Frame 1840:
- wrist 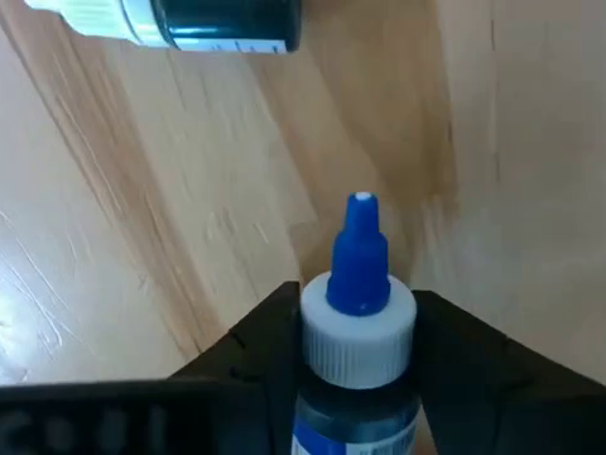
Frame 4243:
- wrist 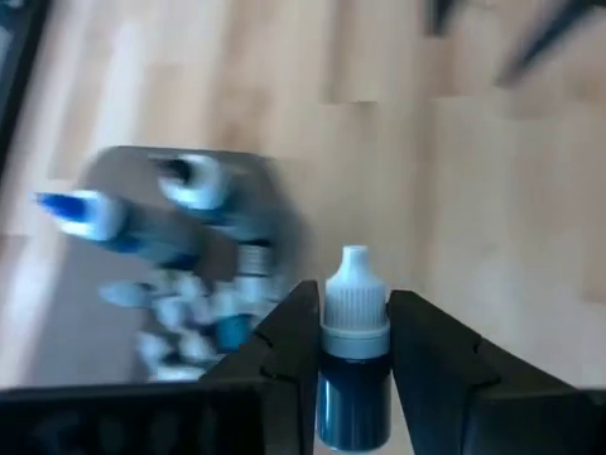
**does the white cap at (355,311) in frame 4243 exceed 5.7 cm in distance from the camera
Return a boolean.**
True

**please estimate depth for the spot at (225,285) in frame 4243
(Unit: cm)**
~30.2 cm

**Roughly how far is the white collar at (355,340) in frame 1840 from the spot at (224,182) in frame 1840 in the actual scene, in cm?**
~4.8 cm

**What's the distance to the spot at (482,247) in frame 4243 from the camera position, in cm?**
~25.9 cm

